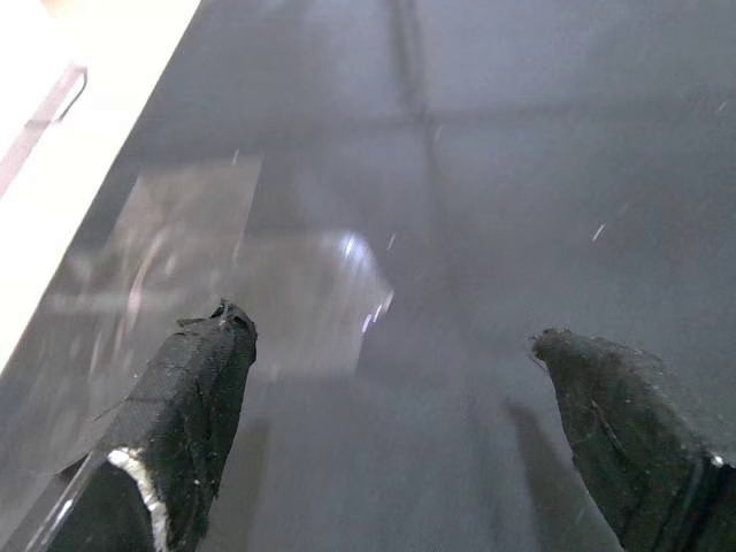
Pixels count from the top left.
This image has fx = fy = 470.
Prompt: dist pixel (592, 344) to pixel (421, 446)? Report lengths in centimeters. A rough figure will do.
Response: 7 cm

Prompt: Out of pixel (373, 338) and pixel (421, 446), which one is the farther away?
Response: pixel (373, 338)

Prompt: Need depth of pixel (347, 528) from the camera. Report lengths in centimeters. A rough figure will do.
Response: 13 cm

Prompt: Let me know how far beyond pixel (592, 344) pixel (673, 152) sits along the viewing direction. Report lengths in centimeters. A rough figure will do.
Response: 11 cm

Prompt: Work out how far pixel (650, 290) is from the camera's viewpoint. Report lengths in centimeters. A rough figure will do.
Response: 16 cm

